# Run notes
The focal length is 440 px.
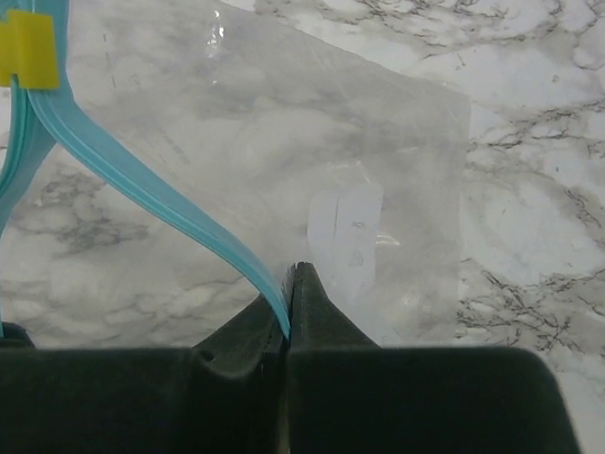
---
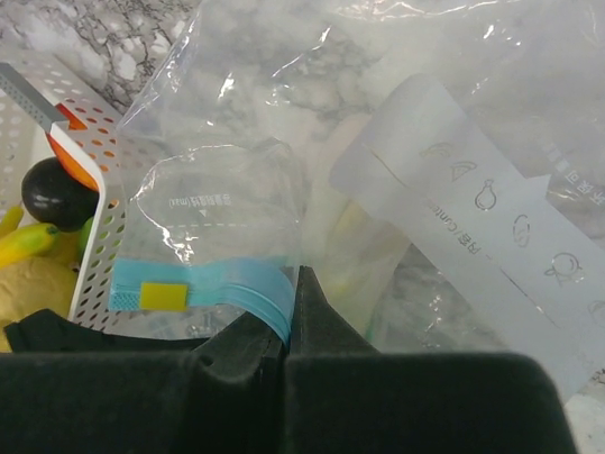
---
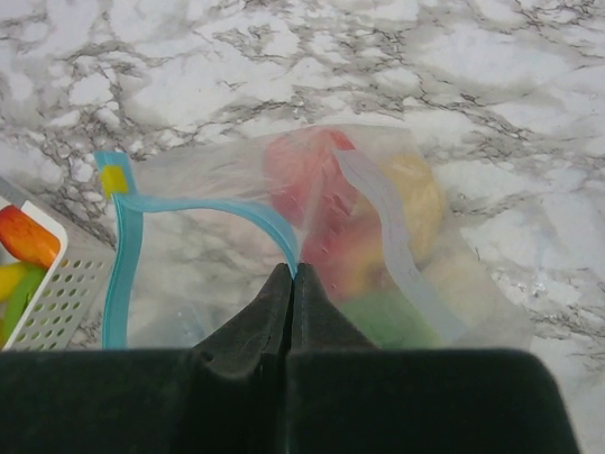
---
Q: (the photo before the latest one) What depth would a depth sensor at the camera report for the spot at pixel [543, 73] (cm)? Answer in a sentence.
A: From the look of it, the spot at pixel [543, 73] is 21.9 centimeters from the camera.
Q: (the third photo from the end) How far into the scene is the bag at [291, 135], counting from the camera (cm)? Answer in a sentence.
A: The distance from the camera to the bag at [291, 135] is 35.5 centimeters.
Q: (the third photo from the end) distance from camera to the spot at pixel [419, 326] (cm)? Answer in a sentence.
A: Relative to the camera, the spot at pixel [419, 326] sits at a depth of 33.3 centimeters.
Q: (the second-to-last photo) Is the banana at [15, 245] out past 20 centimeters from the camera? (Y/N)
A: Y
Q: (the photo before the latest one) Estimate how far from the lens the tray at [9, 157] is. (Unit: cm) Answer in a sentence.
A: The z-distance from the camera to the tray at [9, 157] is 45.4 centimeters.
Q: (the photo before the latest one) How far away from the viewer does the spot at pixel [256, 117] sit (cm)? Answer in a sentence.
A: From where the picture was taken, the spot at pixel [256, 117] is about 31.3 centimeters away.
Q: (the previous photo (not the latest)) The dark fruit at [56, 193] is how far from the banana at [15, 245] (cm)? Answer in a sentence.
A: The banana at [15, 245] and the dark fruit at [56, 193] sit about 5.4 centimeters from each other.
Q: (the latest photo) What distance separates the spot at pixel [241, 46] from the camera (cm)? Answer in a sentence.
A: The distance from the camera to the spot at pixel [241, 46] comes out to 46.5 centimeters.
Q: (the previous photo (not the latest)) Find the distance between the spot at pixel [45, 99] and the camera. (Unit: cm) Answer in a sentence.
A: Seen from the camera, the spot at pixel [45, 99] lies at a depth of 31.7 centimeters.
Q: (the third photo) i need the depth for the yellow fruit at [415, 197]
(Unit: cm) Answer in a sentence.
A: Along the camera's viewing axis, the yellow fruit at [415, 197] is 39.4 centimeters out.
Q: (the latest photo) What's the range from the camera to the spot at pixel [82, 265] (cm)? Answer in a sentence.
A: The camera sees the spot at pixel [82, 265] at a depth of 41.2 centimeters.
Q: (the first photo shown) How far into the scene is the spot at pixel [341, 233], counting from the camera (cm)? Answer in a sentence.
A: The camera depth at the spot at pixel [341, 233] is 34.3 centimeters.
